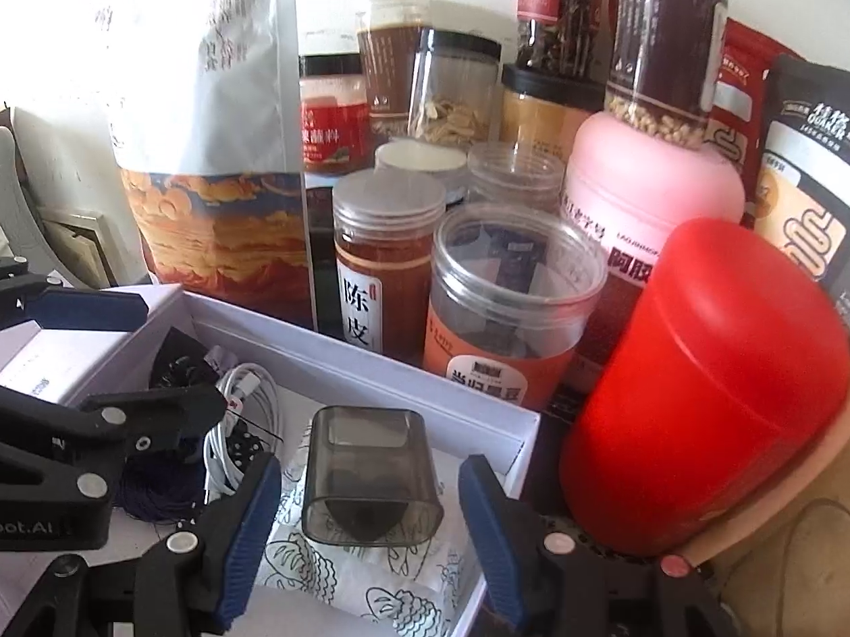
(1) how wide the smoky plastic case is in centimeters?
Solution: 4.4
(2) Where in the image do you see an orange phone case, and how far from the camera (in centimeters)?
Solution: not found
